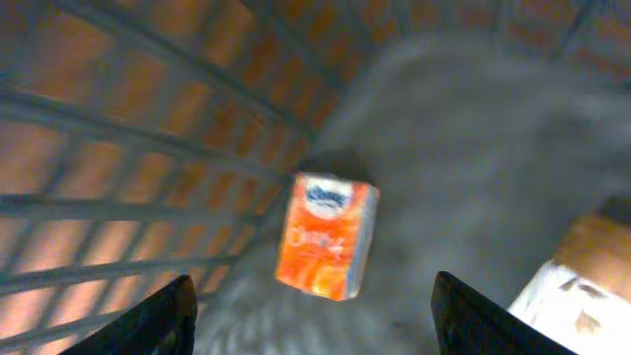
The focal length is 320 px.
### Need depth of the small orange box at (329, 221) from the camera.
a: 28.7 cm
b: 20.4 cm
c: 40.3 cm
b

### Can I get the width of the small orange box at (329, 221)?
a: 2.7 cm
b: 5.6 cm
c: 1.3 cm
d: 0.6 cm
b

